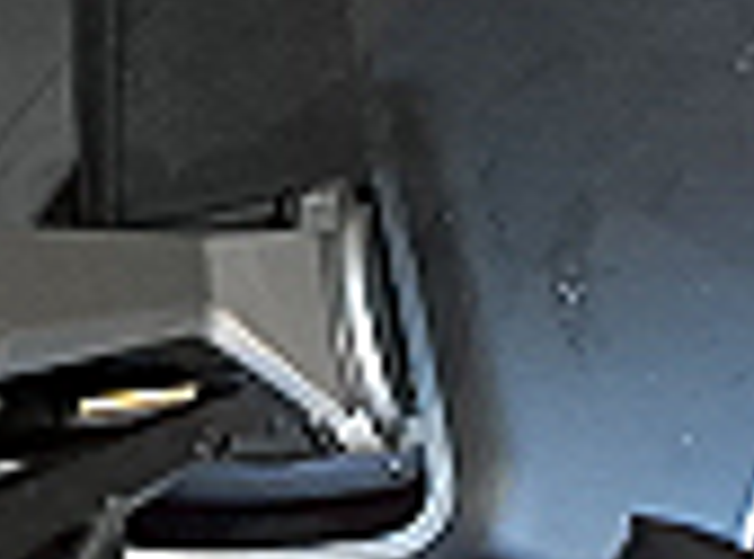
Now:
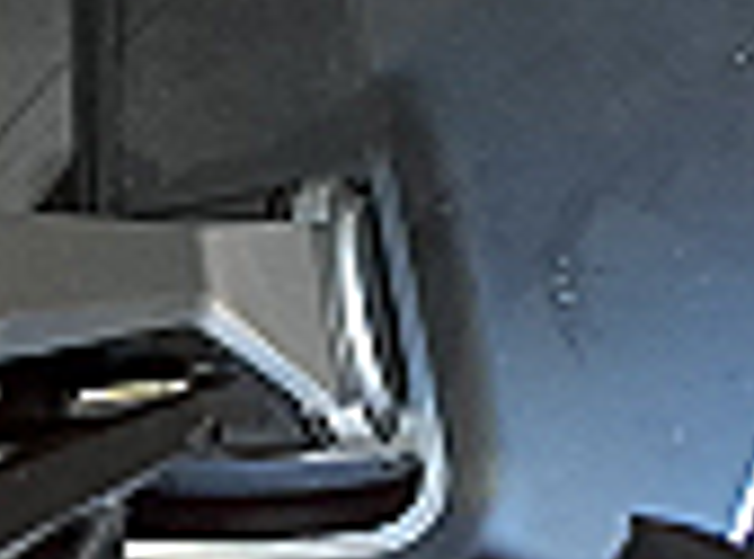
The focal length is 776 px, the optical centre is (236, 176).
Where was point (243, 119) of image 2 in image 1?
[245, 126]
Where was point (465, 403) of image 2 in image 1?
[473, 415]
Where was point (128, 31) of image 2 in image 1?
[129, 38]
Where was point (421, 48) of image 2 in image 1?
[423, 54]
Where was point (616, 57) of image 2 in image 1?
[619, 62]
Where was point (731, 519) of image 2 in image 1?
[740, 523]
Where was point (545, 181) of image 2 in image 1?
[549, 188]
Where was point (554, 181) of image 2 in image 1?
[558, 188]
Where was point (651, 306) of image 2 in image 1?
[657, 312]
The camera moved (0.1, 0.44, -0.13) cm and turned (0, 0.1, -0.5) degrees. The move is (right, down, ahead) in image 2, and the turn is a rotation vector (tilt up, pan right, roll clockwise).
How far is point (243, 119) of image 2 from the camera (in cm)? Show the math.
Same point in image 1: (245, 126)
Lens distortion: small
With the camera's turn undone = (245, 126) rotated by (0, -0.1, 0.5) degrees = (244, 126)
Parallax in y = 126 − 119 = 7 px, too small to triangulate
Depth by eye ≈ 49.2 cm
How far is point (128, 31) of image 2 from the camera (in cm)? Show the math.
Same point in image 1: (129, 38)
Lens distortion: small
With the camera's turn undone = (129, 38) rotated by (0, -0.1, 0.5) degrees = (129, 37)
Parallax in y = 37 − 31 = 6 px, too small to triangulate
Depth by eye ≈ 55.2 cm
